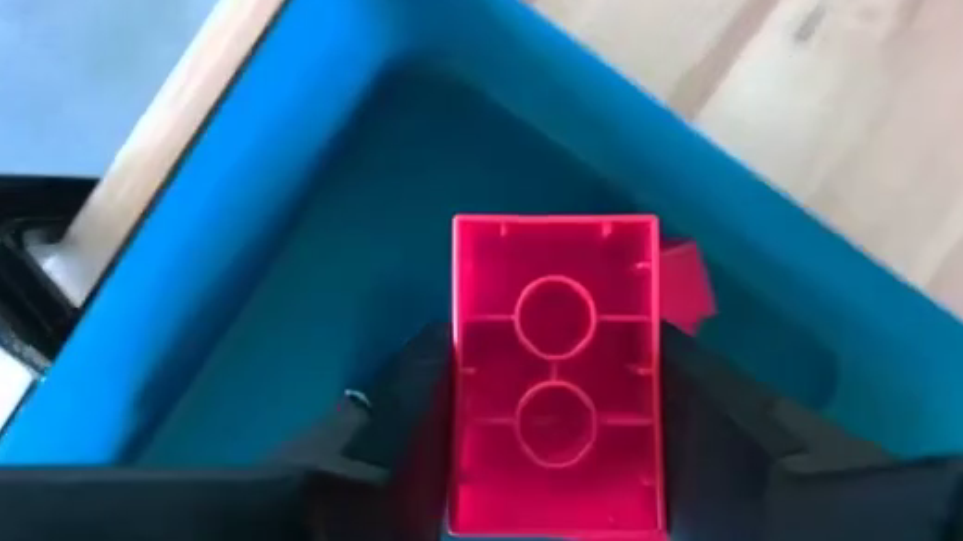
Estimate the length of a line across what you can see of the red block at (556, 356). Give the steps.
True size: about 4.8 cm
Endpoints: (556, 215), (556, 538)
Size in pixels = 538 - 215 = 323 px
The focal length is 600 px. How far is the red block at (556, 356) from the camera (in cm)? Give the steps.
Distance = focal length * true size / size in pixels = 600 * 4.8 / 323 = 8.9 cm
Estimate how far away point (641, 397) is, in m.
0.091
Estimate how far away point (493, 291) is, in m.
0.094
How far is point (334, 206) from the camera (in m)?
0.188
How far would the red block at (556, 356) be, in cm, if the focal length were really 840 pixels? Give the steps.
Distance = focal length * true size / size in pixels = 840 * 4.8 / 323 = 12.5 cm
